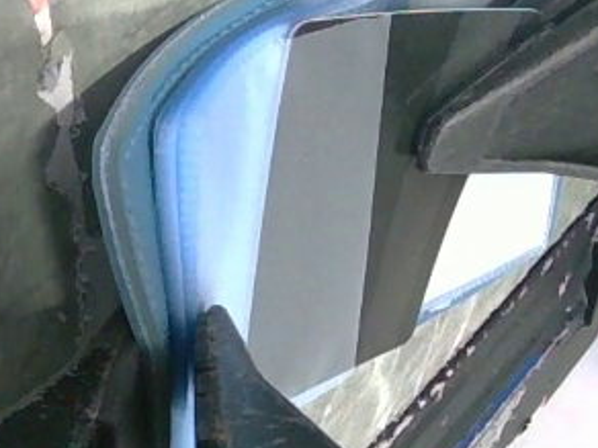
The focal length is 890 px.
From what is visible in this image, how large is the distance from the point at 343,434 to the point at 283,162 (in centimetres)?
12.8

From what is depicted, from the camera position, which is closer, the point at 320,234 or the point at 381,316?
the point at 320,234

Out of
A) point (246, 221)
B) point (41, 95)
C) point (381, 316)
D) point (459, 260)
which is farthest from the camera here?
point (459, 260)

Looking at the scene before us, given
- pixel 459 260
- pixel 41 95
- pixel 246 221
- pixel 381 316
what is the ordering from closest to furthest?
pixel 41 95 < pixel 246 221 < pixel 381 316 < pixel 459 260

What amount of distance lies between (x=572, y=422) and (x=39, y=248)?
0.504m

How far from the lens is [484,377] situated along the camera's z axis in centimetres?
35.3

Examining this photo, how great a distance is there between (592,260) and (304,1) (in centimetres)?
31.2

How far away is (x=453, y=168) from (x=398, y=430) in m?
0.142

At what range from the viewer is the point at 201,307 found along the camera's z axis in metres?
0.141

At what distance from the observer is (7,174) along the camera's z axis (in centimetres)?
11.4

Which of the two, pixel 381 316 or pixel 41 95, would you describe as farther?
pixel 381 316

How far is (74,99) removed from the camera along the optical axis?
0.388ft

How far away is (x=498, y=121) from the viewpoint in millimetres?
171

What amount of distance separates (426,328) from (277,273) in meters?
0.120

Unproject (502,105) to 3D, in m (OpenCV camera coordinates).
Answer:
(0.037, -0.022, 0.168)

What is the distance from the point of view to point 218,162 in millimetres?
136

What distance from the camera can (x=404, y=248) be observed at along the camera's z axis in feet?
0.657

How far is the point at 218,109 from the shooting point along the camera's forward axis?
0.429ft

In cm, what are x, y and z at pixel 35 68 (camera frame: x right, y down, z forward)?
(-3.4, -2.0, 11.1)

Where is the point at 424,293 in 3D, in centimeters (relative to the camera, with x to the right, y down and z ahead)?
(3.1, 1.7, 22.4)

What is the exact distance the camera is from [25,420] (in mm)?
92

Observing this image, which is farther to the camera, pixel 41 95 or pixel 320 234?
pixel 320 234
